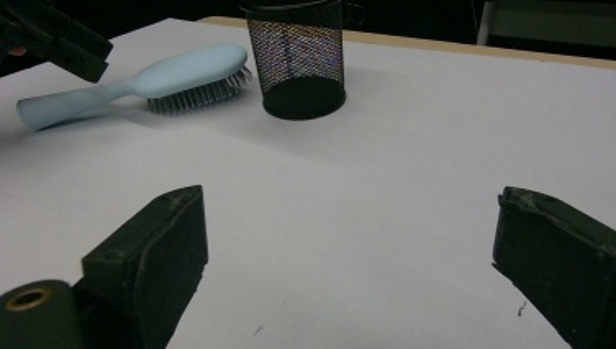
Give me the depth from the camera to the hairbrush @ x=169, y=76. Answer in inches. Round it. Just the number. 13
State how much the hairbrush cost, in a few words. Can't tell from the photo.
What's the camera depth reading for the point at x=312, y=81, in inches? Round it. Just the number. 12
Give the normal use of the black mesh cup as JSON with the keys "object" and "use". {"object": "black mesh cup", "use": "holding pens and pencils"}
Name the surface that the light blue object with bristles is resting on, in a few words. On the white tabletop.
